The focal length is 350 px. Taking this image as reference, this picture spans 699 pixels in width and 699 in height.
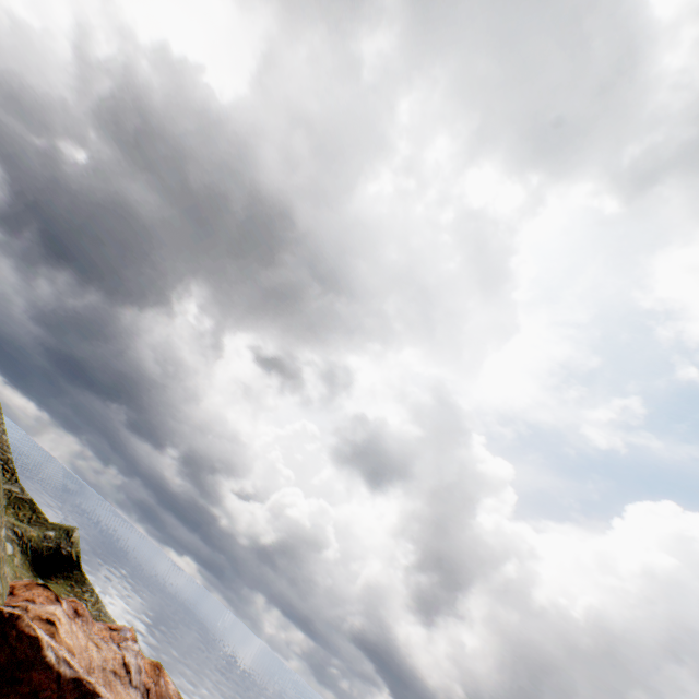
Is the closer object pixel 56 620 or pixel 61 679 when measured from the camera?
pixel 61 679

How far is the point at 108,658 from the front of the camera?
2805 centimetres

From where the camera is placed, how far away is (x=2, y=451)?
4722 centimetres

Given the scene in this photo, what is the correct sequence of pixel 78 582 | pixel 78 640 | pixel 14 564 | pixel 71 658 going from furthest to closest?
pixel 78 582
pixel 14 564
pixel 78 640
pixel 71 658

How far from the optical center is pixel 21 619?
2198 cm

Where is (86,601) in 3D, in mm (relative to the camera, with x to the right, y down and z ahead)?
(-27596, 26449, 36719)

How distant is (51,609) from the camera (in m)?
25.3

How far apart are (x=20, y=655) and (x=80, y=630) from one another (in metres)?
7.71

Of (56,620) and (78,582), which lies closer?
(56,620)

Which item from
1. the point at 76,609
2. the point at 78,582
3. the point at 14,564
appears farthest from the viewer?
the point at 78,582

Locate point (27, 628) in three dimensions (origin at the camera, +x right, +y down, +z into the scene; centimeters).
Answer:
(-2013, 1747, 2188)

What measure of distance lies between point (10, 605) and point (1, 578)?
92.1 inches

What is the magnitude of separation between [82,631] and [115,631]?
6515mm

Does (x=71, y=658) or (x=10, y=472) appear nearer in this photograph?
(x=71, y=658)

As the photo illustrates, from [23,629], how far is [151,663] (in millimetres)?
18543

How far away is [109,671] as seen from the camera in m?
27.5

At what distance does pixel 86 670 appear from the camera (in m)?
25.6

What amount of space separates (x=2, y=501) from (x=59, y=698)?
46.6ft

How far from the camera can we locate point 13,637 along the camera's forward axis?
69.6ft

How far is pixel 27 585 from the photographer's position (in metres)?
27.0

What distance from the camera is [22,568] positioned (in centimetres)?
3366

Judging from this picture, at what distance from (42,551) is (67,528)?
14.4 feet

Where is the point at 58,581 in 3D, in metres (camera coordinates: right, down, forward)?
(-30.40, 24.24, 36.50)
